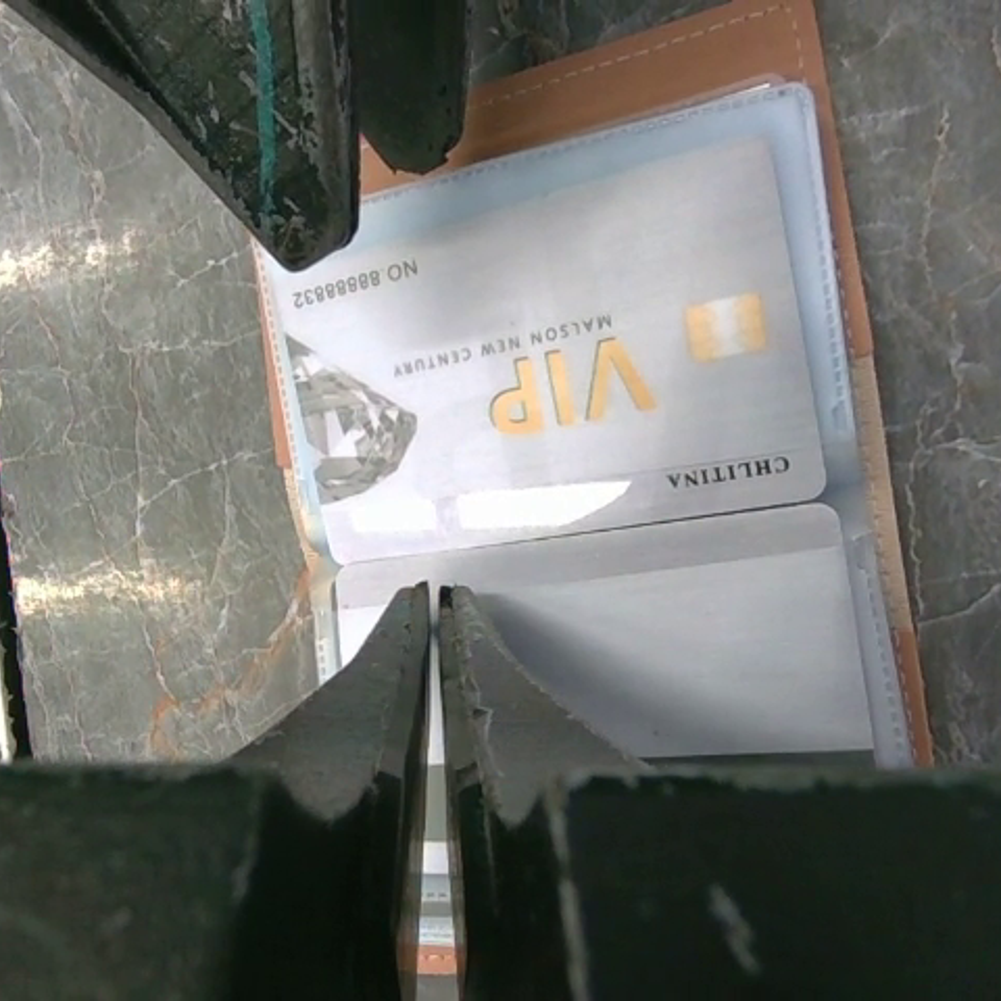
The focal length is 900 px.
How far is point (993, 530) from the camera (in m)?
0.14
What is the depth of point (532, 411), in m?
0.15
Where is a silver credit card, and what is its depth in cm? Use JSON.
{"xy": [543, 338], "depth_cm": 14.4}
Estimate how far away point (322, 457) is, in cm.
16.2
